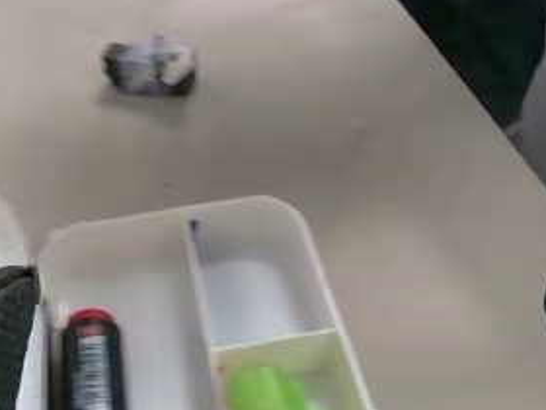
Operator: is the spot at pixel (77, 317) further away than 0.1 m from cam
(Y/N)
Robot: Y
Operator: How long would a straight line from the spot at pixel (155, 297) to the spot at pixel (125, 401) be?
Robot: 0.042 m
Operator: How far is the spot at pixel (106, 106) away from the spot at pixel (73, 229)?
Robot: 0.093 m
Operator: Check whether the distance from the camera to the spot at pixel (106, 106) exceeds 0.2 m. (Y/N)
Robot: Y
